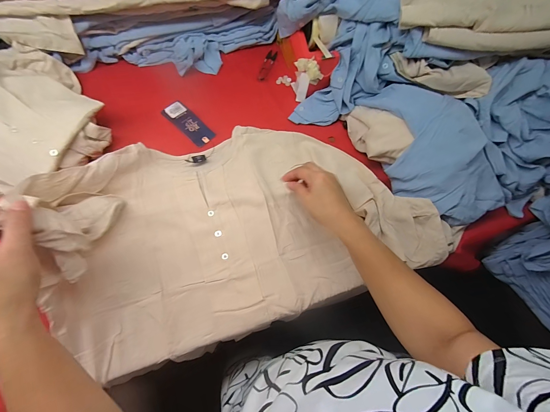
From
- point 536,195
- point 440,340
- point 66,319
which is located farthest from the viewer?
point 536,195

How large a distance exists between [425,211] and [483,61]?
337 mm

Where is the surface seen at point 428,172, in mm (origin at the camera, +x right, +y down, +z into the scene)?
(257, -56, 432)

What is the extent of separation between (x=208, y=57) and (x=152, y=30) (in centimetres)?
11.8

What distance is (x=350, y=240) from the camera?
0.363m

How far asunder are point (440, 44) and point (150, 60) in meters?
0.584

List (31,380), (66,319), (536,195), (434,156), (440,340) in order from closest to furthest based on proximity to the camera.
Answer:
1. (31,380)
2. (440,340)
3. (66,319)
4. (434,156)
5. (536,195)

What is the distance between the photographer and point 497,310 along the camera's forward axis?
0.596 meters

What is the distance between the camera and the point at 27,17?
0.454 m

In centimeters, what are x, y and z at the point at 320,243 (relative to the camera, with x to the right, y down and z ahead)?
(8.2, 6.7, 46.4)

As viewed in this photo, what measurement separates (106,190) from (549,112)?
0.785m

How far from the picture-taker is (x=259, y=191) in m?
0.471

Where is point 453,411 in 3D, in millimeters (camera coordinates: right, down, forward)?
(131, 151, 188)

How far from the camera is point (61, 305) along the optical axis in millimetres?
351

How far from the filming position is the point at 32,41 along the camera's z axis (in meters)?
0.480

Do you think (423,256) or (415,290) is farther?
(423,256)

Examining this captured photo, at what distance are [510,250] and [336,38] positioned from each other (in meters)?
0.568

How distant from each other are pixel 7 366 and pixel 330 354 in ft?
1.024

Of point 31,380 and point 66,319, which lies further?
point 66,319

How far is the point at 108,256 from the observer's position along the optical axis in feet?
1.329

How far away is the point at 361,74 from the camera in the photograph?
1.676 feet

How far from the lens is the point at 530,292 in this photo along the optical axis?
53.3 centimetres

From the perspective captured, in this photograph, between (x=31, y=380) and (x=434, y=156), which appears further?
(x=434, y=156)
